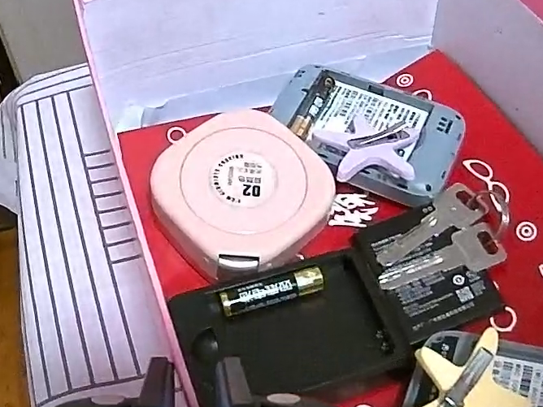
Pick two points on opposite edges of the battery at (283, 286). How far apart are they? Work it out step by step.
True size ≈ 4.5 cm
Edges: (221, 305), (324, 275)
Size in the image = √((324 − 221)² + (305 − 275)²) = 107 px
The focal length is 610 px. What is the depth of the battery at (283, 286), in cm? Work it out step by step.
Depth = focal length × true size / size in the image = 610 × 4.5 / 107 = 25.7 cm
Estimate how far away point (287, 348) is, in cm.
24.0
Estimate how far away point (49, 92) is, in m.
0.39
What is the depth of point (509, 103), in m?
0.29
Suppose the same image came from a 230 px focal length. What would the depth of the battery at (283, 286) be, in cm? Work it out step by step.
Depth = focal length × true size / size in the image = 230 × 4.5 / 107 = 9.7 cm
